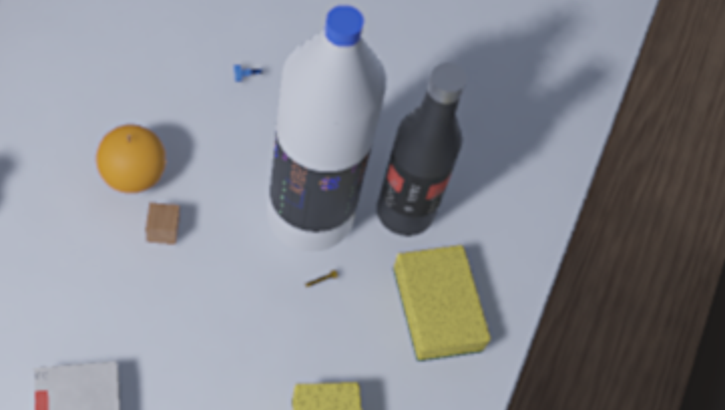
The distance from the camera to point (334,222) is 114.5 cm.
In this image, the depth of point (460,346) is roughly 113.1 cm.
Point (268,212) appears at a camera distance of 119.1 cm.
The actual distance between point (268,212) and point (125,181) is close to 14.5 cm.
